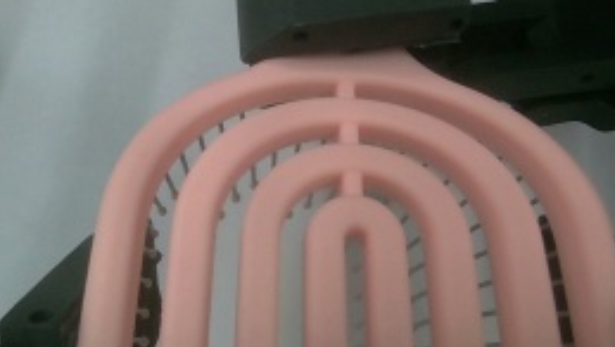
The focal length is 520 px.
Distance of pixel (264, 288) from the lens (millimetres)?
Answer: Its depth is about 68 mm.
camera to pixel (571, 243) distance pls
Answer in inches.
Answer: Approximately 3.0 in.
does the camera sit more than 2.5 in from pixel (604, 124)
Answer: yes
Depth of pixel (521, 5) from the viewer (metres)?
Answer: Maybe 0.113 m.
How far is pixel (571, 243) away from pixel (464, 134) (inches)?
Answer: Around 0.9 in, point to point.
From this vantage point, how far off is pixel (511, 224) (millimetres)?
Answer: Depth: 75 mm.
